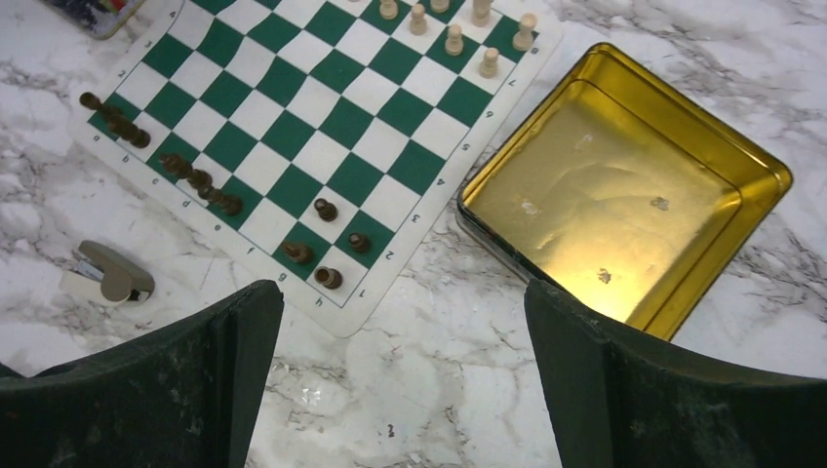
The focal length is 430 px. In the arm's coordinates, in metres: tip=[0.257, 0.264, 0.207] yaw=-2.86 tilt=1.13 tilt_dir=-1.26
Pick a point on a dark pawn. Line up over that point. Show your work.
Dark pawn: pixel (323, 205)
Spot straight below the gripper: (424, 323)
Error right in the image: about -0.076 m
Error up in the image: about 0.089 m
Image right, in the arm's axes = (cos(yaw), sin(yaw)) = (cos(-2.86), sin(-2.86)) = (-0.961, -0.278)
Image up, in the arm's axes = (-sin(yaw), cos(yaw)) = (0.278, -0.961)
Move = error right * image right + error up * image up = -0.076 * (-0.961, -0.278) + 0.089 * (0.278, -0.961) = (0.098, -0.064) m
Target = tip + move = (0.257, 0.264) + (0.098, -0.064) = (0.355, 0.200) m
Distance to move = sqrt(0.098^2 + (-0.064)^2) = 0.117 m
Lined up already (within 0.02 m)? 0.117 >= 0.02, so no
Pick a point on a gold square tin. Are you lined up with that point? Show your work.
Gold square tin: pixel (618, 200)
Spot straight below the gripper: (424, 323)
Error right in the image: about 0.159 m
Error up in the image: about 0.095 m
Image right, in the arm's axes = (cos(yaw), sin(yaw)) = (cos(-2.86), sin(-2.86)) = (-0.961, -0.278)
Image up, in the arm's axes = (-sin(yaw), cos(yaw)) = (0.278, -0.961)
Move = error right * image right + error up * image up = 0.159 * (-0.961, -0.278) + 0.095 * (0.278, -0.961) = (-0.126, -0.135) m
Target = tip + move = (0.257, 0.264) + (-0.126, -0.135) = (0.131, 0.129) m
Distance to move = sqrt((-0.126)^2 + (-0.135)^2) = 0.185 m
Lined up (within 0.02 m)? 0.185 >= 0.02, so no
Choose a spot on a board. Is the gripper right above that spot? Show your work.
Board: pixel (311, 102)
Spot straight below the gripper: (424, 323)
Error right in the image: about -0.098 m
Error up in the image: about 0.192 m
Image right, in the arm's axes = (cos(yaw), sin(yaw)) = (cos(-2.86), sin(-2.86)) = (-0.961, -0.278)
Image up, in the arm's axes = (-sin(yaw), cos(yaw)) = (0.278, -0.961)
Move = error right * image right + error up * image up = -0.098 * (-0.961, -0.278) + 0.192 * (0.278, -0.961) = (0.148, -0.157) m
Target = tip + move = (0.257, 0.264) + (0.148, -0.157) = (0.405, 0.107) m
Distance to move = sqrt(0.148^2 + (-0.157)^2) = 0.216 m
Lined up (within 0.02 m)? 0.216 >= 0.02, so no
